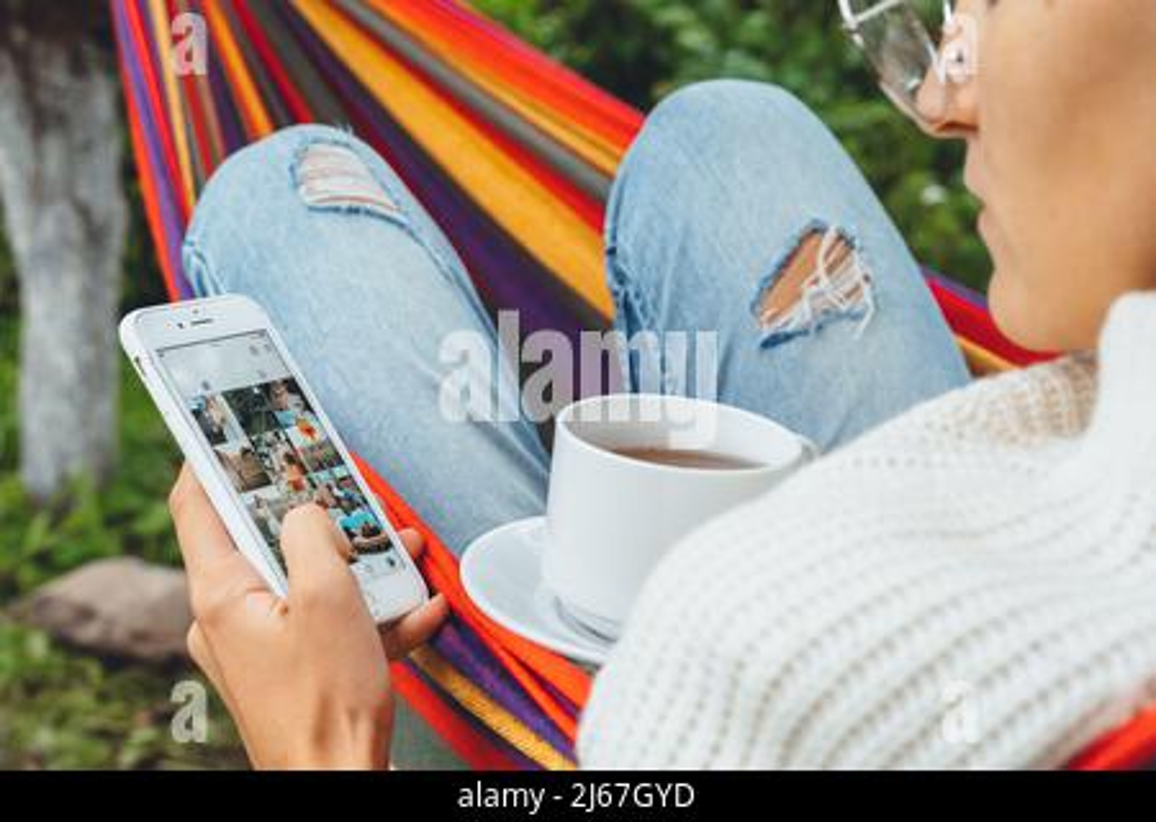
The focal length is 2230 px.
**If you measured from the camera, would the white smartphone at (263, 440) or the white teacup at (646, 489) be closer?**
Looks like the white teacup.

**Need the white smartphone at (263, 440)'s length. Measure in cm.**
Maybe 14.9 centimetres.

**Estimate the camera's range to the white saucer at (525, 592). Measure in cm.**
It's 77.9 centimetres away.

